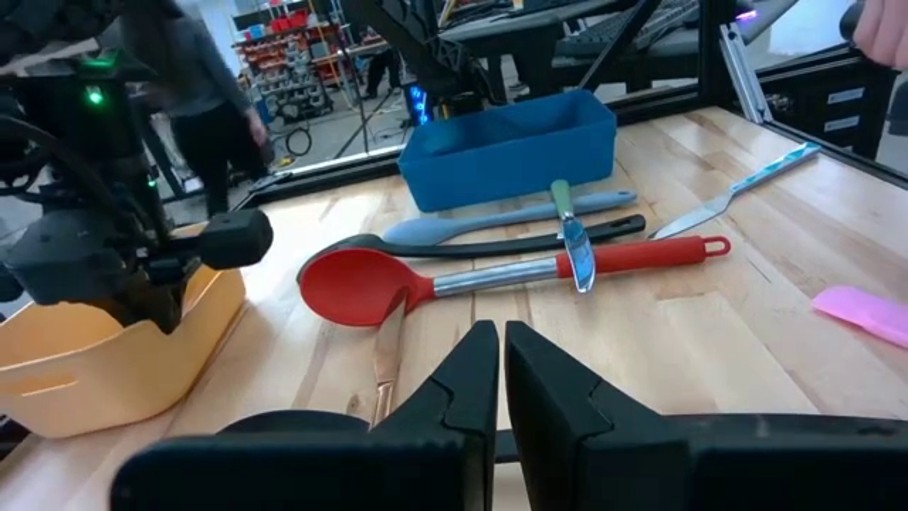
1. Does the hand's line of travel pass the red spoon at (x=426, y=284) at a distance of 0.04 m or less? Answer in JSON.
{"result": false}
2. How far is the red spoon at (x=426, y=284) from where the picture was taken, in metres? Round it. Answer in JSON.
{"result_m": 0.40}
